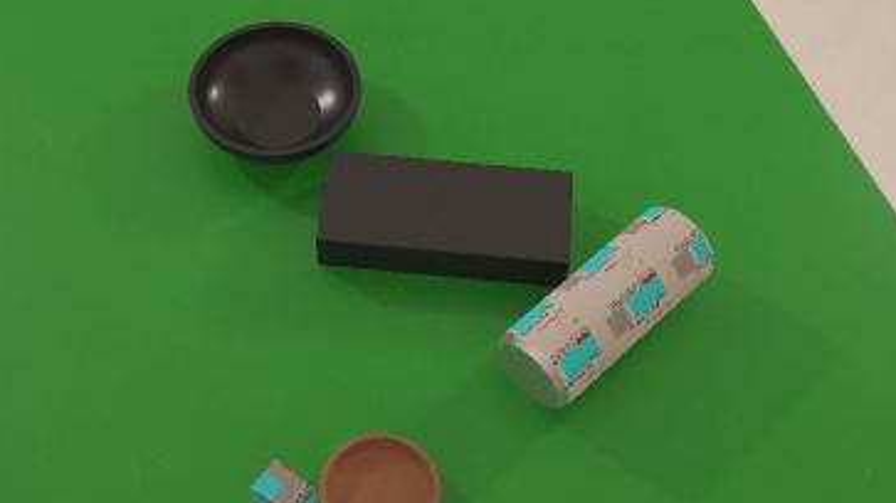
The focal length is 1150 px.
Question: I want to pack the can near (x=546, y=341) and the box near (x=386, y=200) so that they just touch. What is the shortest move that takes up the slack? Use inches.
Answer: 0.3 in.

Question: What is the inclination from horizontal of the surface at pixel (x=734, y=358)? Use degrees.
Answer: 0 degrees.

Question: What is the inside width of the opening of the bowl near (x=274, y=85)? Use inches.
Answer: 4.0 in.

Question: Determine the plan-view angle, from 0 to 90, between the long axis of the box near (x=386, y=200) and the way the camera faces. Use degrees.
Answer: 90 degrees.

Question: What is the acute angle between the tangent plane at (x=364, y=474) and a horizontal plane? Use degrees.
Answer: 0 degrees.

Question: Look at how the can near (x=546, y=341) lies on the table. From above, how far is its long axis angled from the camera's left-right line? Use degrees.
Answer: 45 degrees.

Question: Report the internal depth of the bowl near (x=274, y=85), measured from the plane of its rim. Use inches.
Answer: 1.1 in.

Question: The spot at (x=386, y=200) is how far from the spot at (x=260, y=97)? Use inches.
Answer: 5.3 in.

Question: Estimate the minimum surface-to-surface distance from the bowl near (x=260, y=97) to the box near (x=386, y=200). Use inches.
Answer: 0.3 in.

